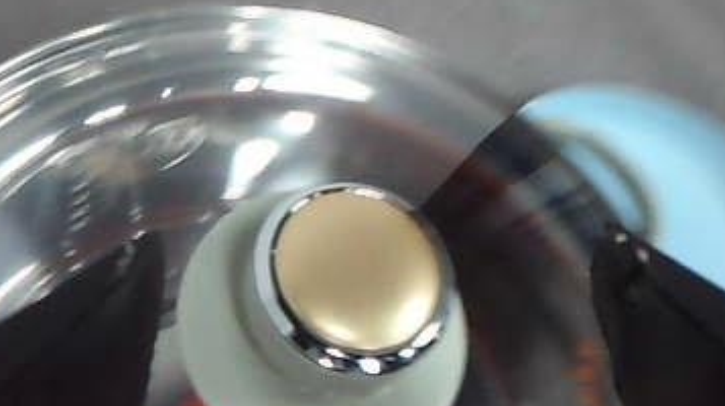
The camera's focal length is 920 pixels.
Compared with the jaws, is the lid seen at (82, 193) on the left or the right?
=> left
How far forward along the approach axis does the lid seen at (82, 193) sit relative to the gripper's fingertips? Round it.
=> 0.15 m
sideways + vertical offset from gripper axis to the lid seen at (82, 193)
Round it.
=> left by 0.10 m / down by 0.07 m
